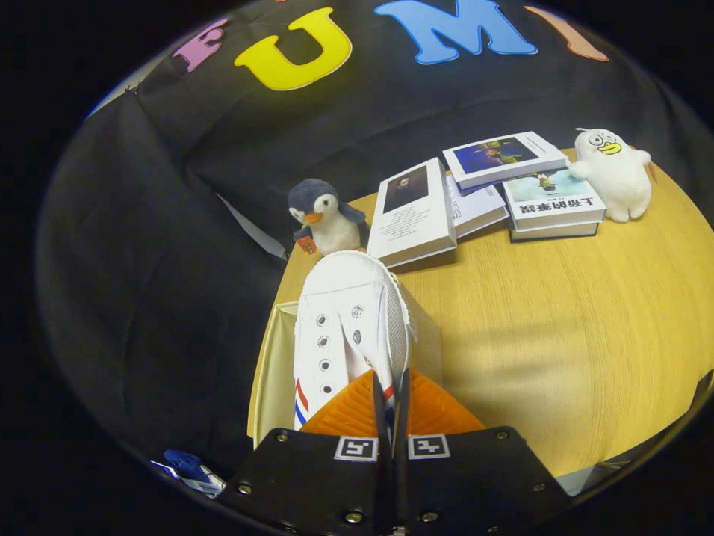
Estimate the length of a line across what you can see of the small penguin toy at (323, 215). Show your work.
Physical span ~ 13.1 cm
Opposite edges: (296, 219), (359, 210)
Apparent span = sqrt((359 - 296)**2 + (219 - 210)**2) = 64 px
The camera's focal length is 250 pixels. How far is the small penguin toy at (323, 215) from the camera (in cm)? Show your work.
Depth = focal length * physical span / apparent span = 250 * 13.1 / 64 = 51.2 cm
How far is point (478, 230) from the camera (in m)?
0.450
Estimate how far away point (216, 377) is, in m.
0.682
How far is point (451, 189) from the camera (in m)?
0.474
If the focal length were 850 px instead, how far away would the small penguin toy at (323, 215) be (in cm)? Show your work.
Depth = focal length * physical span / apparent span = 850 * 13.1 / 64 = 174.0 cm
